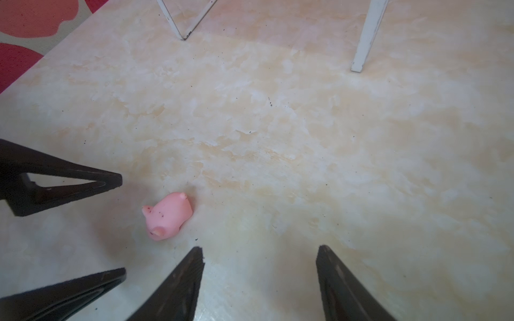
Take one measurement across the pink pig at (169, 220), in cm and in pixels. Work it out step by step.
True size ≈ 3.4 cm
Edge pixels: (161, 200), (175, 234)
Size in the image = √((175 - 161)² + (234 - 200)²) = 37 px
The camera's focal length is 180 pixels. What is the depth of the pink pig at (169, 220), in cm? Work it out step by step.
Depth = focal length · true size / size in the image = 180 · 3.4 / 37 = 16.5 cm
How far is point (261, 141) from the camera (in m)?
0.205
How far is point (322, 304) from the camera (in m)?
0.140
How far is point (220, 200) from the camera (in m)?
0.188
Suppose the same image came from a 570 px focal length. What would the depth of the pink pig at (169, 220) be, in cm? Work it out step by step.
Depth = focal length · true size / size in the image = 570 · 3.4 / 37 = 52.4 cm
